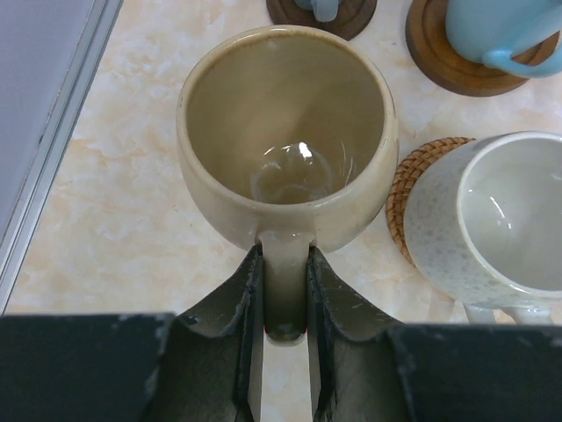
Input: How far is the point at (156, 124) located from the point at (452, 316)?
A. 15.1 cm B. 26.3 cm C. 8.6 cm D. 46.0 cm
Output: B. 26.3 cm
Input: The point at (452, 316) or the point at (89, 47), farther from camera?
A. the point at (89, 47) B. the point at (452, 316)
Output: A. the point at (89, 47)
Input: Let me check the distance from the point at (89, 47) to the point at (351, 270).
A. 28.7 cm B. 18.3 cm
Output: A. 28.7 cm
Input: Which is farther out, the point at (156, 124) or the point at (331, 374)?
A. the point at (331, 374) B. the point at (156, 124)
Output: B. the point at (156, 124)
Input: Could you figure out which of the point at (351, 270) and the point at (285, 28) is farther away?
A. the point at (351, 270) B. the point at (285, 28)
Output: A. the point at (351, 270)
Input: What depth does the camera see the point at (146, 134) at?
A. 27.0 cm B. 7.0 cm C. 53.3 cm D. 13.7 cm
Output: A. 27.0 cm
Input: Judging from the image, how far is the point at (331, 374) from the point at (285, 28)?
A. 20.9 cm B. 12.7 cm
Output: B. 12.7 cm
